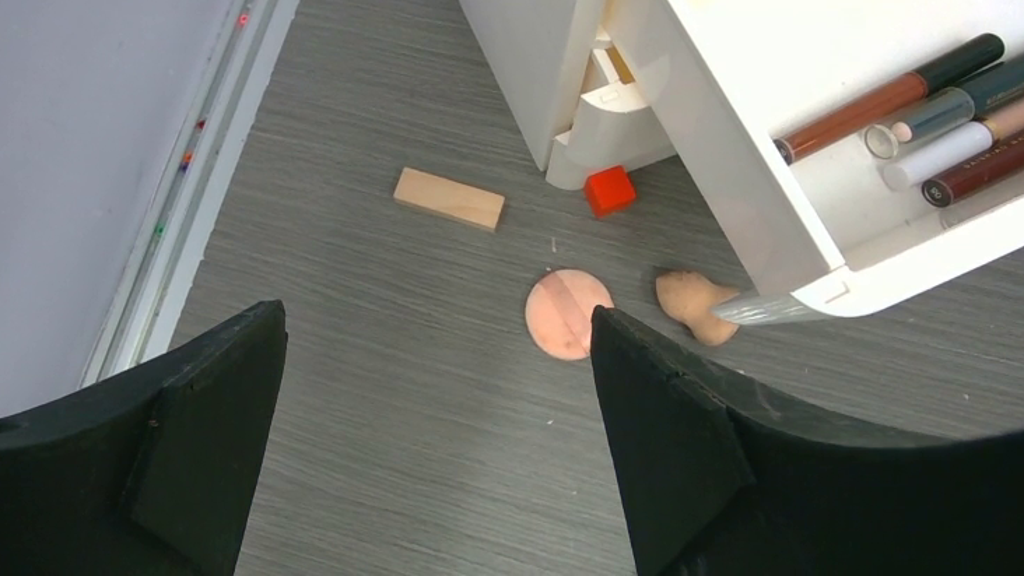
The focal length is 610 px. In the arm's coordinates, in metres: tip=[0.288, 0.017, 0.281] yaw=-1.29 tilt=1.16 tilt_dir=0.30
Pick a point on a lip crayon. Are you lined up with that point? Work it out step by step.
Lip crayon: pixel (979, 52)
Going straight down, the gripper lands at: (465, 384)
Offset right in the picture ≈ 0.224 m
Offset up in the picture ≈ 0.124 m
Picture right, in the arm's axes = (cos(yaw), sin(yaw)) = (cos(-1.29), sin(-1.29)) = (0.277, -0.961)
Picture up, in the arm's axes = (-sin(yaw), cos(yaw)) = (0.961, 0.277)
Move = offset right × picture right + offset up × picture up = 0.224 × (0.277, -0.961) + 0.124 × (0.961, 0.277) = (0.181, -0.181) m
New position = tip + move = (0.288, 0.017) + (0.181, -0.181) = (0.469, -0.164) m
Length of the move = √(0.181² + (-0.181)²) = 0.256 m
Lined up (within 0.02 m)? 0.256 ≥ 0.02, so no
